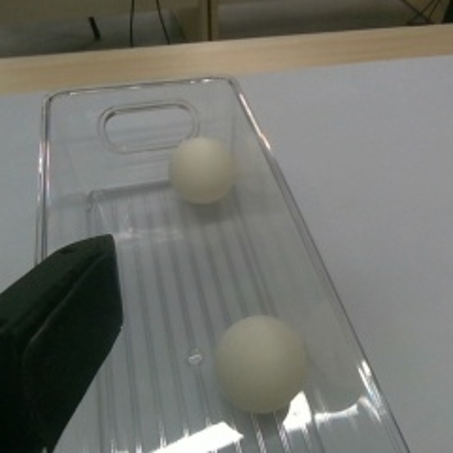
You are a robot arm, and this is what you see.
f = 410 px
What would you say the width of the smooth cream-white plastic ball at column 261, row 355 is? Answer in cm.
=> about 3.8 cm
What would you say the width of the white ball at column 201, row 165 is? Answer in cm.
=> about 3.8 cm
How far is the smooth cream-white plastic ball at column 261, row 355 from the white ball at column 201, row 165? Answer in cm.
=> about 11.7 cm
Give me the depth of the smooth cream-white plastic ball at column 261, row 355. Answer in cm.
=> about 16.6 cm
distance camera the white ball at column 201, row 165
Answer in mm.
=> about 236 mm
